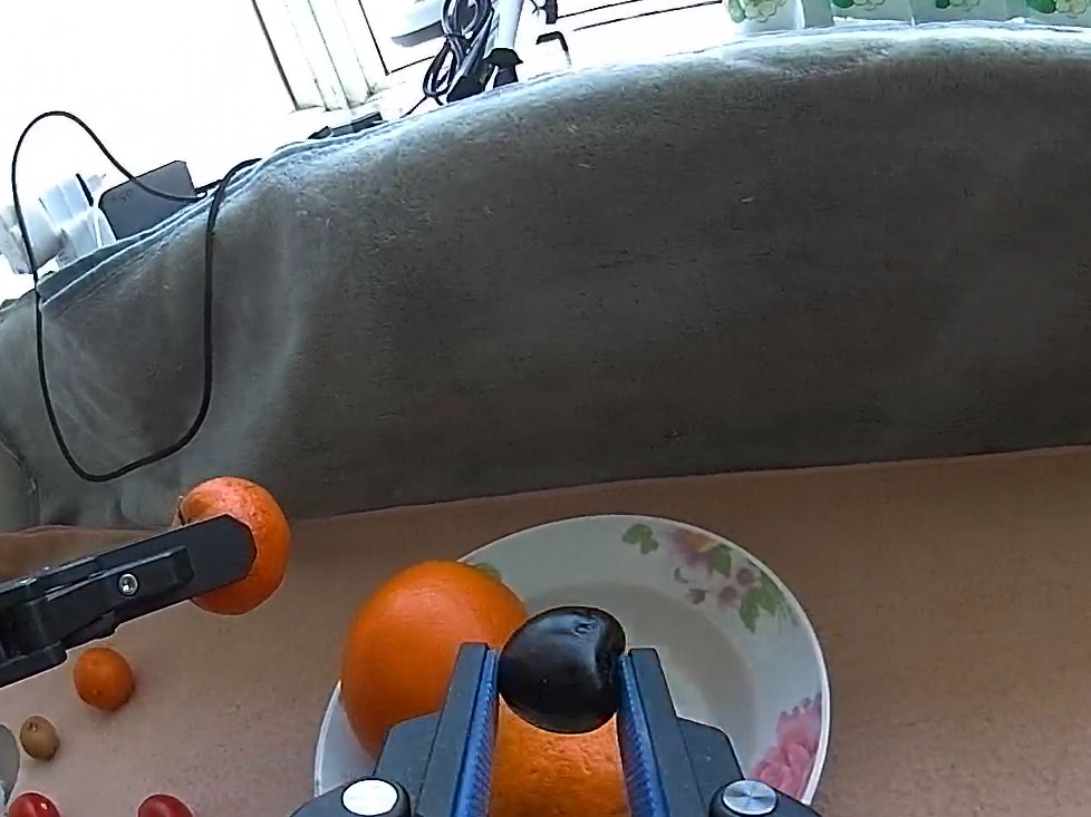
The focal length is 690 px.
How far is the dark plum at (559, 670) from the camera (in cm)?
12.4
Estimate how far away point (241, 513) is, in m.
0.179
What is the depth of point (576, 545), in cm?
27.5
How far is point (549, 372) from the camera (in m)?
0.271
